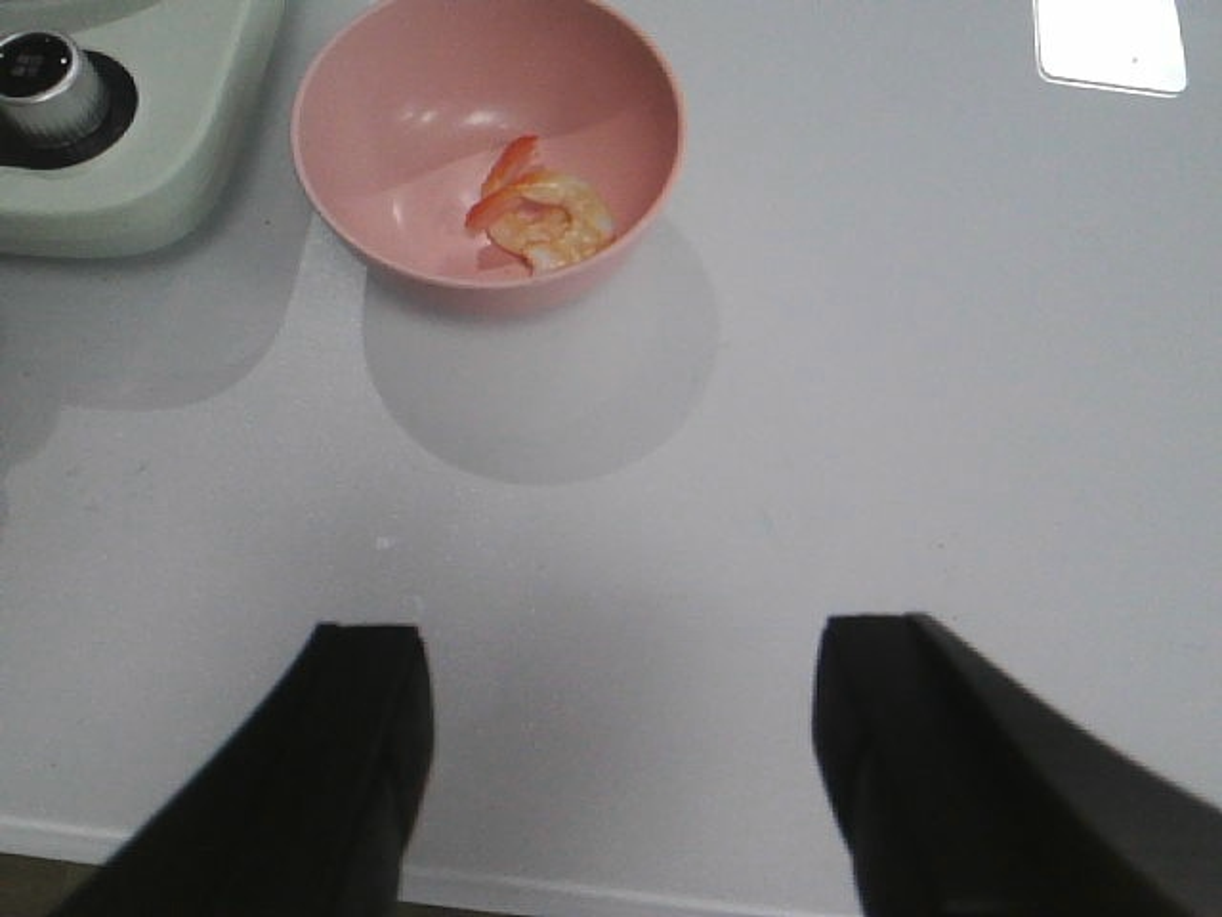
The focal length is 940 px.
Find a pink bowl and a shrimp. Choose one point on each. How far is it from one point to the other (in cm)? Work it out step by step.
Pink bowl: pixel (417, 94), depth: about 35.9 cm
Shrimp: pixel (545, 214), depth: about 35.5 cm
Difference in the image plane: about 6.7 cm
Depth difference = 35.9 - 35.5 = 0.4 cm
Straight-line distance = sqrt(difference in the image plane^2 + depth difference^2) = sqrt(6.7^2 + 0.4^2) = 6.7 cm
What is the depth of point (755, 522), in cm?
33.3
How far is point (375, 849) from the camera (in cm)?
8.5
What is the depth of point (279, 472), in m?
0.334
